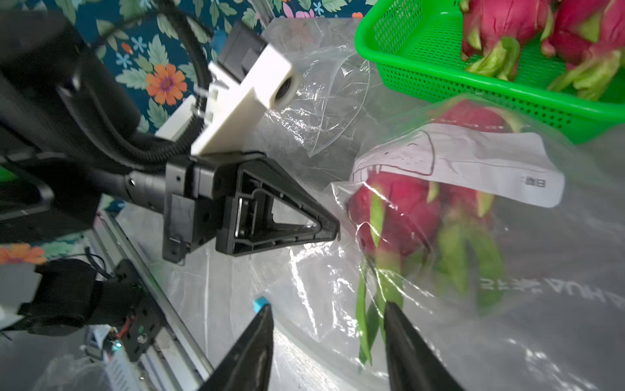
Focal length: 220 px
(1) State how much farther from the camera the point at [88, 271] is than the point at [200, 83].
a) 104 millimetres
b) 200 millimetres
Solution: b
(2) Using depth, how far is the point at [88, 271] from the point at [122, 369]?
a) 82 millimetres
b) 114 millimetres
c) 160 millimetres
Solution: c
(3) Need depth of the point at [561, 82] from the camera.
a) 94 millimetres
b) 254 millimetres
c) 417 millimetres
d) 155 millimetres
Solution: b
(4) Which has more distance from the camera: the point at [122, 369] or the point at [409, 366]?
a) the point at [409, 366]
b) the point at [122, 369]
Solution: b
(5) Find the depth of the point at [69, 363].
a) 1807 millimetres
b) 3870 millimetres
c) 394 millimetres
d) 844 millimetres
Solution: c
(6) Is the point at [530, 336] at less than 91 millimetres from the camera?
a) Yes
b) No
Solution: b
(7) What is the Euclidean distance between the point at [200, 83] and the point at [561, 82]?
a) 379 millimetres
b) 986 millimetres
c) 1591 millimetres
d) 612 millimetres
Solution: a
